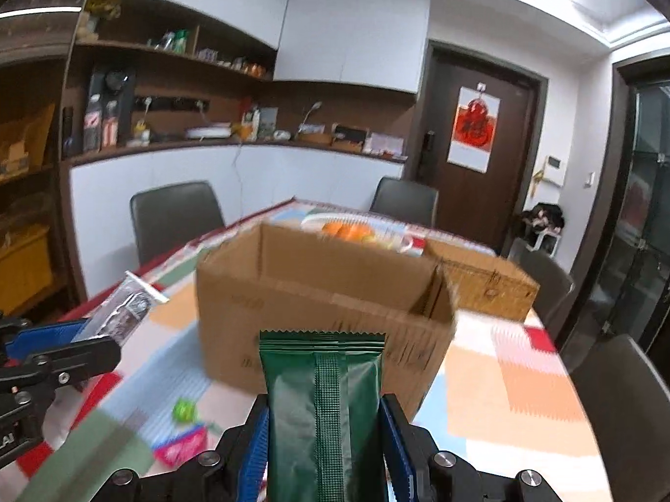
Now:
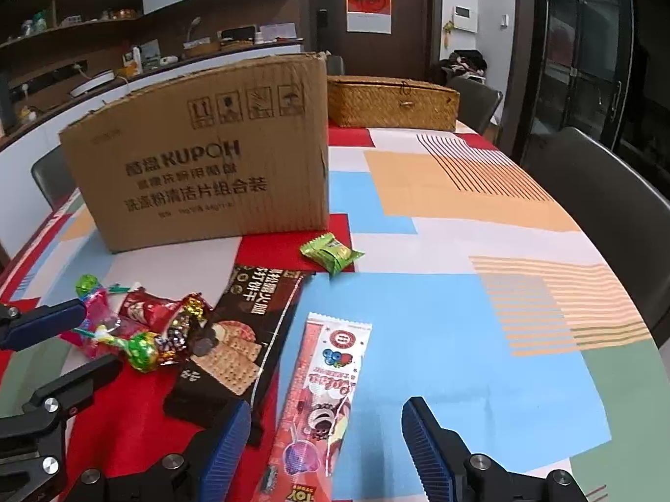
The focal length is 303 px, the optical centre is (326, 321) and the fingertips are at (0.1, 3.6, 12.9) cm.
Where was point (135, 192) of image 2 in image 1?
[255, 355]
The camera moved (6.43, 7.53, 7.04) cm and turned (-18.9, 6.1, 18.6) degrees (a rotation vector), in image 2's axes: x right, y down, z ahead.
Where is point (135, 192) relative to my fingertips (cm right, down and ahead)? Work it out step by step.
Match in image 1: (255, 355)
Lens distortion: too large to triangulate
Depth by eye: about 20.1 cm
Right of the camera: about -16.0 cm
Down from the camera: about -10.8 cm
From the fingertips = (right, down, depth) - fingertips = (-16.0, -10.8, 20.1) - (0.1, 3.6, 12.9) = (-16.1, -14.4, 7.2) cm
If I closed now, would that point be between the fingertips? no
